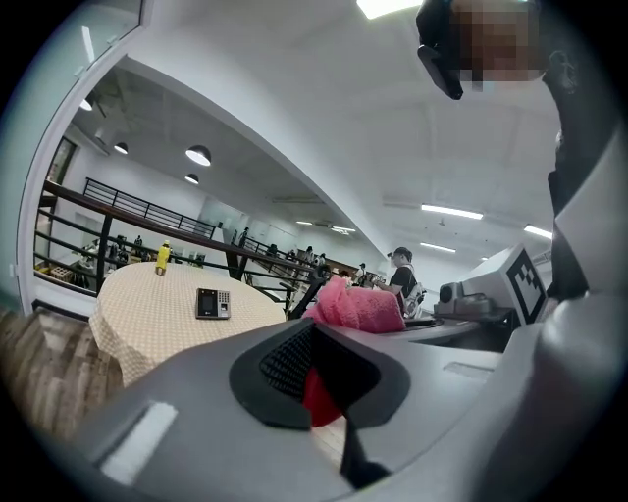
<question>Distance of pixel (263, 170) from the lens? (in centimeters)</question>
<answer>roughly 555.5 centimeters</answer>
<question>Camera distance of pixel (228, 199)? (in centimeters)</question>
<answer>roughly 654.3 centimeters</answer>
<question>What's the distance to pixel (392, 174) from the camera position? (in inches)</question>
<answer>roughly 133.9 inches</answer>
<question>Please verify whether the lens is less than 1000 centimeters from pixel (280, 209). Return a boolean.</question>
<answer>true</answer>
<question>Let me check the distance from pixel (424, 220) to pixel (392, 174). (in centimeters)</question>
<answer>roughly 253.0 centimeters</answer>
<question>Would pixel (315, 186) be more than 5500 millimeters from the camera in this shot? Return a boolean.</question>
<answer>false</answer>
